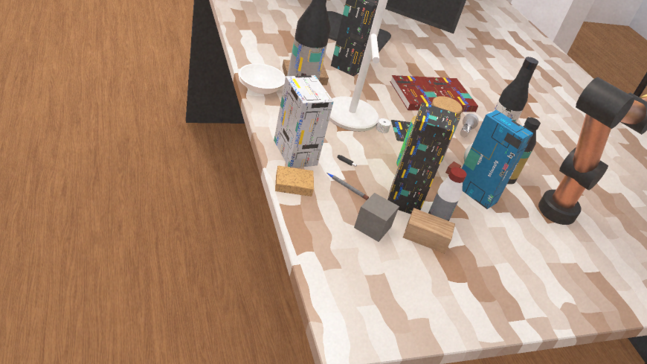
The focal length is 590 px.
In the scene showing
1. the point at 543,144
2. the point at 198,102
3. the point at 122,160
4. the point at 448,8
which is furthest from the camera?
the point at 198,102

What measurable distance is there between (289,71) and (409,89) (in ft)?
1.115

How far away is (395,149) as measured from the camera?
135.3 centimetres

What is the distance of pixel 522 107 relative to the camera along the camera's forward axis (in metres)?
1.366

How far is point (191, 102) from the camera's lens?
7.610 feet

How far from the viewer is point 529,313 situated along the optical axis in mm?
1047

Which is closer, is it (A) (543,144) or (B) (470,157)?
(B) (470,157)

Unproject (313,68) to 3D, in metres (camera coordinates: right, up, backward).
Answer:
(-0.023, 0.261, -1.358)

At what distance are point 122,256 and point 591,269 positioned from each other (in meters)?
1.301

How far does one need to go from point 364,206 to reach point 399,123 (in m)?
0.413

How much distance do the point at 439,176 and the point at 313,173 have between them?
300mm

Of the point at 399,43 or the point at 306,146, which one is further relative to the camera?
the point at 399,43

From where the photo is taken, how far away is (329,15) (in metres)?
1.819

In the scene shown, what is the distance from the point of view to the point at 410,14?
167.0 centimetres

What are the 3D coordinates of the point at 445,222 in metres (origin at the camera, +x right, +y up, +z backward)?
(0.232, -0.078, -1.125)

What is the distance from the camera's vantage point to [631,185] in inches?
56.71

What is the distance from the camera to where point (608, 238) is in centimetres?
126.0
